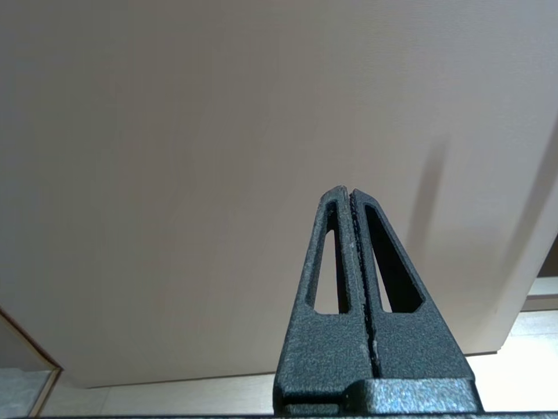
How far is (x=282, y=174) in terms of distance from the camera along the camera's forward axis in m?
0.491

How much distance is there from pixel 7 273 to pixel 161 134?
1.222 feet

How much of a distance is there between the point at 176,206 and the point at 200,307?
225mm

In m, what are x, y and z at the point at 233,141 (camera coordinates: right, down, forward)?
(-0.053, -0.081, 0.463)

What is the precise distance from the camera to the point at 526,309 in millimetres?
847

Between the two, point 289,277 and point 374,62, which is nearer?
point 374,62

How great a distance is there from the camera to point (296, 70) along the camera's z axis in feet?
1.336

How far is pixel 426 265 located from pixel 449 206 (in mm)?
123

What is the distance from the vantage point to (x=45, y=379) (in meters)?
0.875

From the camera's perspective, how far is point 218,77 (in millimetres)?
414

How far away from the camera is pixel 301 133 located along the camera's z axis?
0.455 metres

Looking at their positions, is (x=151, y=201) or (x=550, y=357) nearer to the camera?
(x=151, y=201)

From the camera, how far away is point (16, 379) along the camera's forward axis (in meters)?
0.886

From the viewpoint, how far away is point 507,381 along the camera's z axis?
0.739 metres

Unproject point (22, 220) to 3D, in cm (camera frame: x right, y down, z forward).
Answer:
(-34.9, 1.5, 54.4)

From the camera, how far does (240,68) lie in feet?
1.336

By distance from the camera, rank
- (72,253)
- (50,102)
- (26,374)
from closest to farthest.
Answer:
(50,102)
(72,253)
(26,374)

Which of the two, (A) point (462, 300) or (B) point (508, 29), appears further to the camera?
(A) point (462, 300)

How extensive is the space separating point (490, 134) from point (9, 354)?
3.313 ft

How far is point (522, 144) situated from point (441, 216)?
0.470 feet

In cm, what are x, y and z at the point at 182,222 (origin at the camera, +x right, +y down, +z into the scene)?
(-13.5, 1.9, 54.4)

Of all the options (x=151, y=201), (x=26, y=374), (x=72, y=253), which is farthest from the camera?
(x=26, y=374)

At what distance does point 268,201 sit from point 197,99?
0.162 metres
